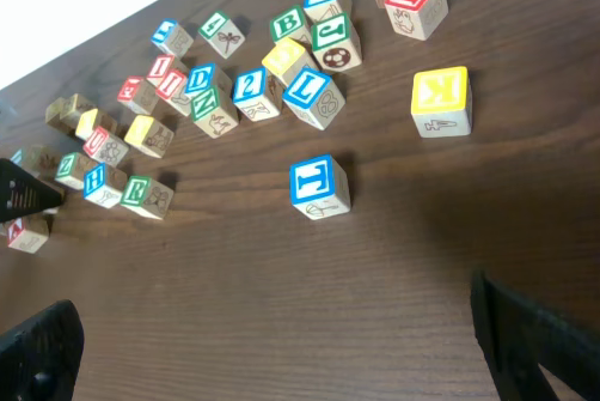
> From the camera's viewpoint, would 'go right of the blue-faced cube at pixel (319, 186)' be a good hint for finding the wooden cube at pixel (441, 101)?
Yes
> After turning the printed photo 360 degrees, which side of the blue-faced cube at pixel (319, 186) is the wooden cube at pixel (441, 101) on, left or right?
Right
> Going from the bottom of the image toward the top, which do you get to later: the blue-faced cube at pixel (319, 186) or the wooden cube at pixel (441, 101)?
The wooden cube
